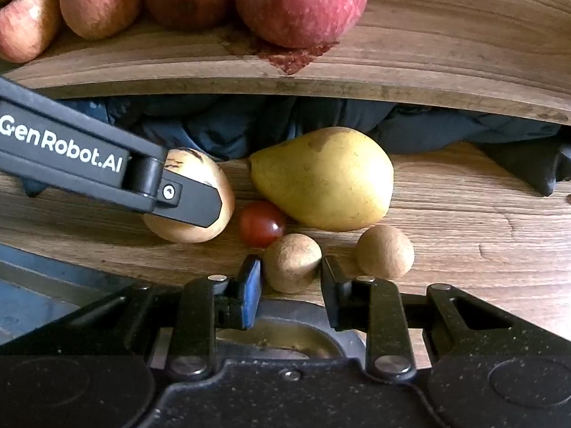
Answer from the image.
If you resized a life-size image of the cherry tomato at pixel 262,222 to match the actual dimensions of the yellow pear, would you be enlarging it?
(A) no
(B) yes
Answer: (B) yes
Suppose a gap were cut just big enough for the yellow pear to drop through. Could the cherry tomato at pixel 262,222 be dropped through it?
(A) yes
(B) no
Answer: (A) yes
